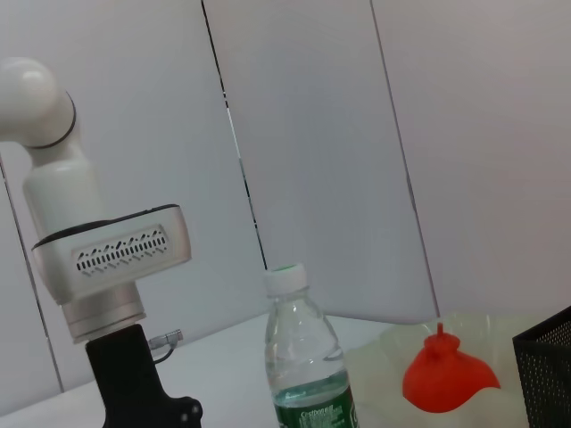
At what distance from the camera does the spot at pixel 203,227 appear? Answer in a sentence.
It's 98.7 centimeters away.
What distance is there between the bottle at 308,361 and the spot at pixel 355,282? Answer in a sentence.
The distance is about 47.5 centimeters.
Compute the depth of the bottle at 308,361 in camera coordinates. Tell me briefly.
About 38.5 centimeters from the camera.
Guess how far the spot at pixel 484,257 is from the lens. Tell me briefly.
65.1 centimeters, roughly.
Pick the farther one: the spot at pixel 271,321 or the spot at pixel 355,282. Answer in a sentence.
The spot at pixel 355,282 is further away.
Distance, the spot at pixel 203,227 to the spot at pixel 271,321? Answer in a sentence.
That's roughly 60.5 centimeters.
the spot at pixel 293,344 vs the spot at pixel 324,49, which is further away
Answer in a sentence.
The spot at pixel 324,49 is deeper.
